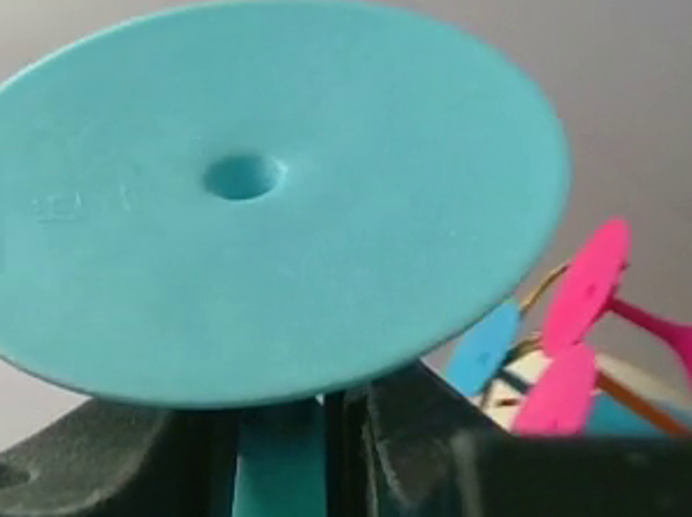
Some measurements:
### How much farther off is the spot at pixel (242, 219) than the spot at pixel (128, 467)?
2.6 centimeters

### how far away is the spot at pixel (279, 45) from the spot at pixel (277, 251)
3.9 centimeters

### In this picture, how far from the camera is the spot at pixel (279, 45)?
12.3 centimeters

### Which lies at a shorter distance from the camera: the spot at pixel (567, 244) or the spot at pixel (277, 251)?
the spot at pixel (277, 251)

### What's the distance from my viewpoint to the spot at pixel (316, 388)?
8.3 centimeters

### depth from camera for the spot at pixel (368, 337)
8.7 centimeters

